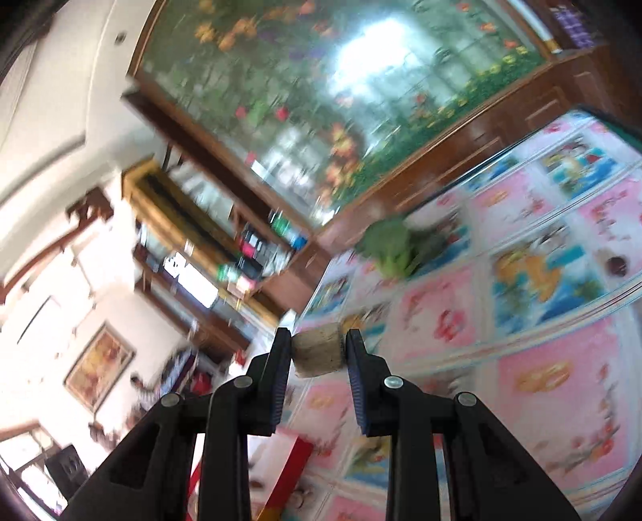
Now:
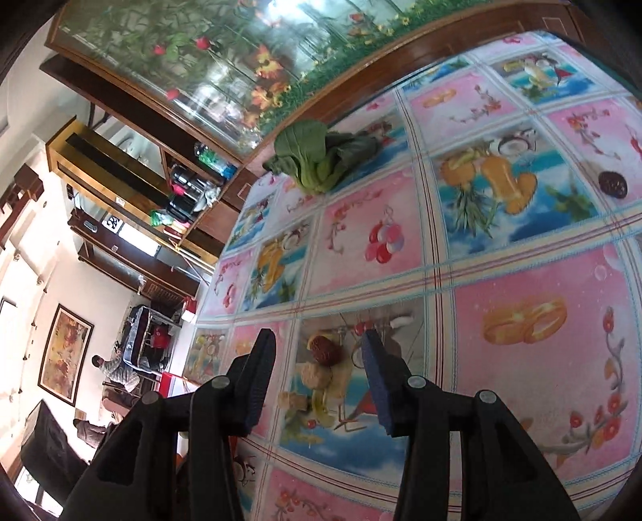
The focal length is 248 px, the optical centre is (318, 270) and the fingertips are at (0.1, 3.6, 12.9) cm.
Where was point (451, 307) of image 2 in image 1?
[494, 372]
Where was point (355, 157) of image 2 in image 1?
[428, 253]
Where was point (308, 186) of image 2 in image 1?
[388, 275]
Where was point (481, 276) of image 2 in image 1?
[516, 348]
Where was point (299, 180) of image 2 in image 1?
[381, 268]
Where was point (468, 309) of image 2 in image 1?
[505, 372]
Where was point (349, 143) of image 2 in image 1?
[424, 240]
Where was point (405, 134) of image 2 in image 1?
[467, 233]
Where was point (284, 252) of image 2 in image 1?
[364, 327]
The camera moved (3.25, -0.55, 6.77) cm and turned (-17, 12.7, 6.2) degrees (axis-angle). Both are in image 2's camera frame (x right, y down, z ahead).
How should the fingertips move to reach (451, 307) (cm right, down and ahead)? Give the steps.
Match in image 1: (494, 372)
Lens distortion: too large to triangulate
Estimated depth ~ 13.5 cm
Right of the camera ~ 8.1 cm
Down from the camera ~ 2.2 cm
Offset = (right, down, depth) - fingertips = (8.1, 2.2, 13.5) - (0.1, 3.6, 12.9) = (8.0, -1.4, 0.6) cm
Would closing now pinch that exact spot? no
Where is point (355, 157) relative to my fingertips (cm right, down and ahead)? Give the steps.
Match in image 1: (428, 253)
Lens distortion: too large to triangulate
Estimated depth ~ 25.7 cm
Right of the camera ~ 4.2 cm
Down from the camera ~ -12.9 cm
Offset = (right, down, depth) - fingertips = (4.2, -12.9, 25.7) - (0.1, 3.6, 12.9) = (4.1, -16.5, 12.8) cm
Would closing now pinch that exact spot? no
